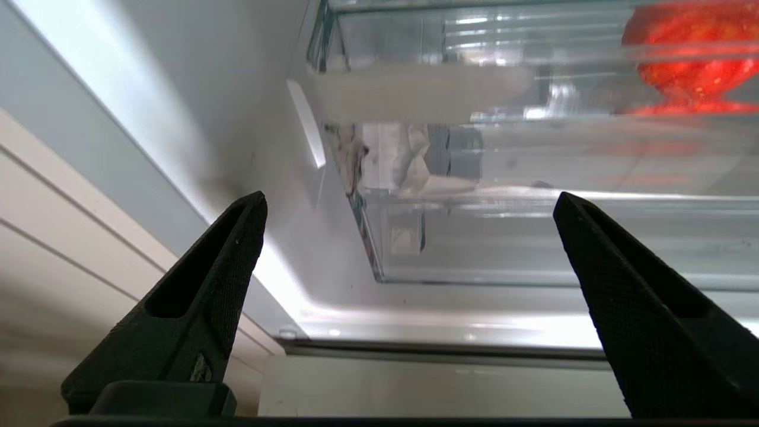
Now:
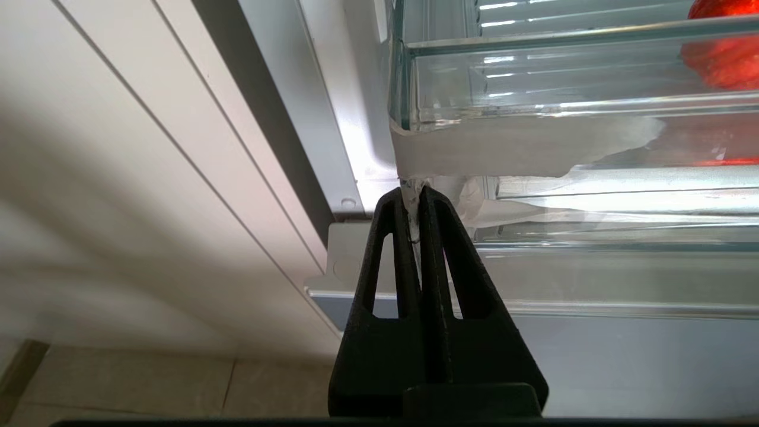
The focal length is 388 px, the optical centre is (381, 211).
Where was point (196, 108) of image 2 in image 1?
[115, 261]
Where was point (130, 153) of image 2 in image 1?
[46, 289]
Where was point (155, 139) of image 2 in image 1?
[73, 280]
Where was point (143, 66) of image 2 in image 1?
[43, 229]
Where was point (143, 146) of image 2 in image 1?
[59, 284]
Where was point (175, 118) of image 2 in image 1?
[93, 267]
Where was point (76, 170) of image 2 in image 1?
out of view
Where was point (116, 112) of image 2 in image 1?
[20, 260]
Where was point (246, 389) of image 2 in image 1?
out of view
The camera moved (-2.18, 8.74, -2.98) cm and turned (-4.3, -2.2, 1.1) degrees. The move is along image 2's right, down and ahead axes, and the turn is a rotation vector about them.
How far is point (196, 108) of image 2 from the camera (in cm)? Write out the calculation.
In image 1: (115, 261)
Lens distortion: small
Without the rotation = (115, 261) rotated by (4.3, 2.2, -1.1) degrees = (139, 236)
Disparity in y = 236 - 108 = 128 px
Pixels from centre = 236 - 211 = 25 px
Depth = (focal length * move down - pixels from centre * move ahead) / disparity = (388 * 8.74 - 25 * (-2.98)) / 128 = (3391.12 - (-74.5)) / 128 = 3465.62 / 128 = 27.1 cm
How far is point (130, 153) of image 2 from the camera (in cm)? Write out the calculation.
In image 1: (46, 289)
Lens distortion: small
Without the rotation = (46, 289) rotated by (4.3, 2.2, -1.1) degrees = (76, 263)
Disparity in y = 263 - 153 = 110 px
Pixels from centre = 263 - 211 = 52 px
Depth = (focal length * move down - pixels from centre * move ahead) / disparity = (388 * 8.74 - 52 * (-2.98)) / 110 = (3391.12 - (-154.96)) / 110 = 3546.08 / 110 = 32.2 cm
